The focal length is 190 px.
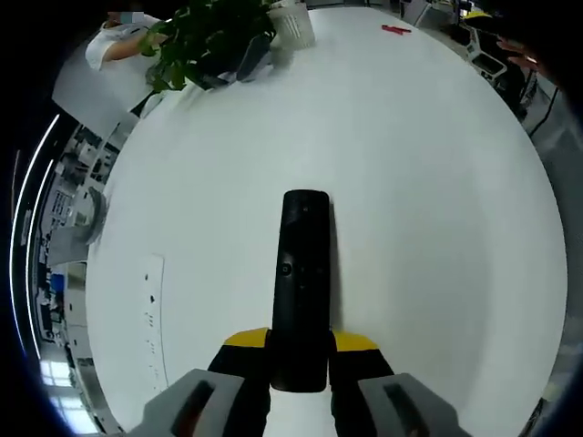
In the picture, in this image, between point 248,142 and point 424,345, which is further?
point 248,142

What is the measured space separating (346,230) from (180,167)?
263mm

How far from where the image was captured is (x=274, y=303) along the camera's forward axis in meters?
0.116

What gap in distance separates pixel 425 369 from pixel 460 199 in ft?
0.501

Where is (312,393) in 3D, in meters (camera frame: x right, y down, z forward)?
(0.009, 0.137, 0.122)

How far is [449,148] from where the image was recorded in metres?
0.146

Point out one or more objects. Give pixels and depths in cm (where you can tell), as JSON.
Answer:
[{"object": "white worktop", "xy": [437, 182], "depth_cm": 14.2}, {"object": "potted plant", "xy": [215, 42]}, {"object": "pale ribbed cup", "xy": [296, 25]}, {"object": "black remote control", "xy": [301, 282], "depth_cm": 11.7}]

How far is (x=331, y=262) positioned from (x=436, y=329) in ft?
0.353

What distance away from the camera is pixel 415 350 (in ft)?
0.369

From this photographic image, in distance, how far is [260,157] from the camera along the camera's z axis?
0.659ft

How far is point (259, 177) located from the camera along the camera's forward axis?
19.3 cm

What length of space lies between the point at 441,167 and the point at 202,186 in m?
0.271

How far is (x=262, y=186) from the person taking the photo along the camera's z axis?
18.8cm

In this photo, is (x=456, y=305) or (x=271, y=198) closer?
(x=456, y=305)

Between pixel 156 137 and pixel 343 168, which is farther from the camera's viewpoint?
pixel 156 137

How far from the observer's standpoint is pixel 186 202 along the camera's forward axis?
217mm

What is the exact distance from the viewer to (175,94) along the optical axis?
0.415 meters

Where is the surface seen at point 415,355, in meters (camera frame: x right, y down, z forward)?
(0.091, 0.098, 0.111)
